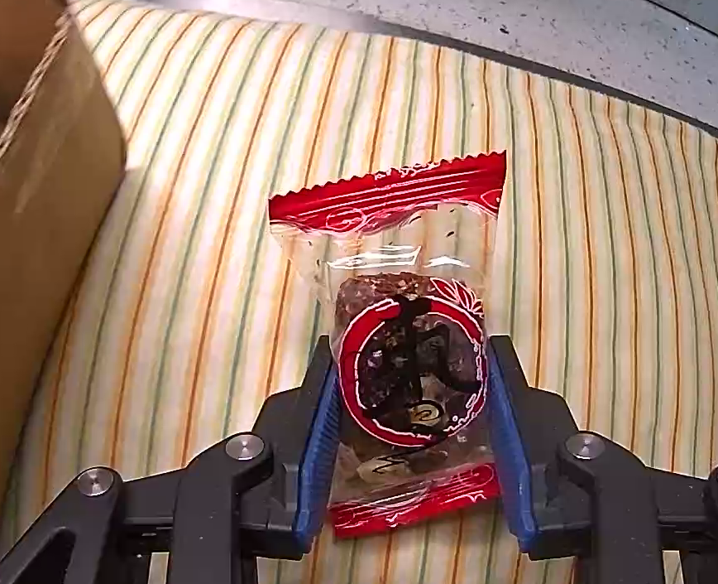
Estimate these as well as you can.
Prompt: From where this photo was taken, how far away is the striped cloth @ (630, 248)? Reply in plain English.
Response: The depth is 15.8 centimetres.

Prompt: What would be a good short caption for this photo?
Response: Gripper around a wrapped snack

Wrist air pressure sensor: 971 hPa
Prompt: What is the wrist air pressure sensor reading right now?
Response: The wrist air pressure sensor reads 971 hPa.

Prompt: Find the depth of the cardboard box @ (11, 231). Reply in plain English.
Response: It's 7.5 centimetres away.

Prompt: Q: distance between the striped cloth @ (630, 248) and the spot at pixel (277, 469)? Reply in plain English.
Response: Around 13.9 centimetres, point to point.

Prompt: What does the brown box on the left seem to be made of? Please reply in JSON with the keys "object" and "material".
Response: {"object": "brown box", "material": "corrugated cardboard"}

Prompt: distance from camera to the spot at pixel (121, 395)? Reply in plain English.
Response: Around 11.9 centimetres.

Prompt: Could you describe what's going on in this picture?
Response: A black gripper with blue pads is positioned around a small clear packet with red ends, which holds something dark brown. Beneath it is a cream cloth with orange and green stripes. Part of a brown cardboard box shows on the left, and a speckled grey surface is visible at the top.

